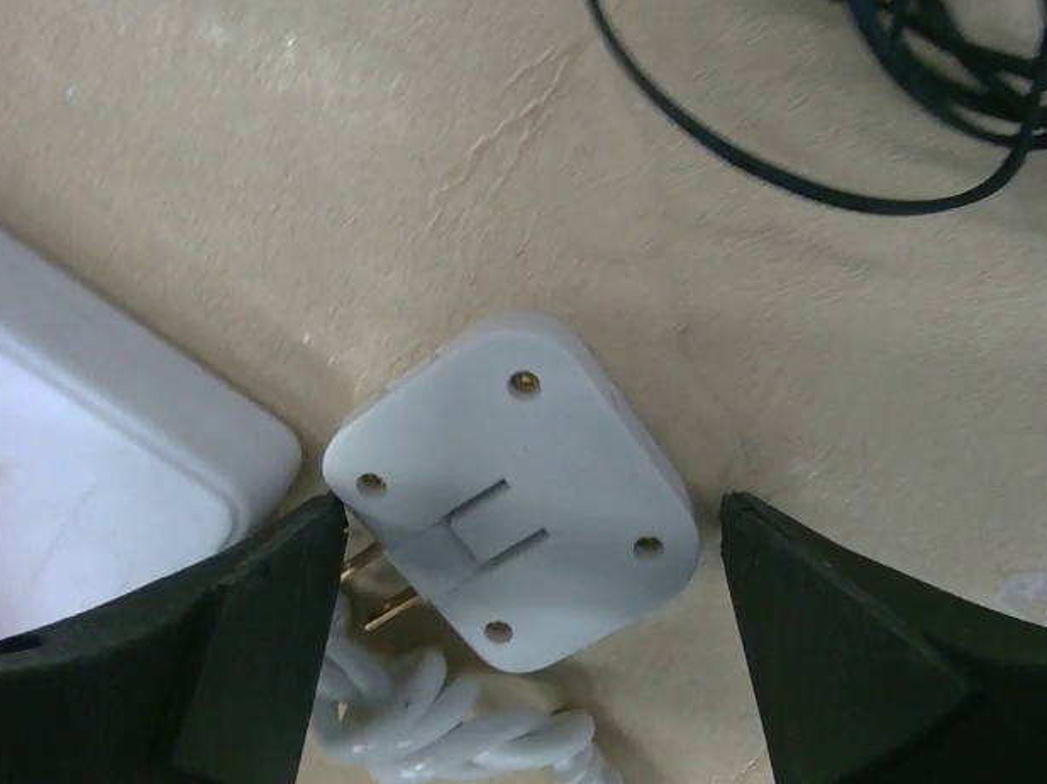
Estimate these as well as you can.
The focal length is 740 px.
**Question:** Distance from the white plug near x=497, y=466 to the white power strip near x=83, y=463 in m? Use a full sentence.
**Answer:** A straight line from the white power strip near x=83, y=463 to the white plug near x=497, y=466 would be 0.071 m long.

**Question:** Can you estimate how wide the white plug near x=497, y=466 actually is in m? Use a full sentence.
**Answer:** To grasp the white plug near x=497, y=466, the gripper must open about 0.055 m.

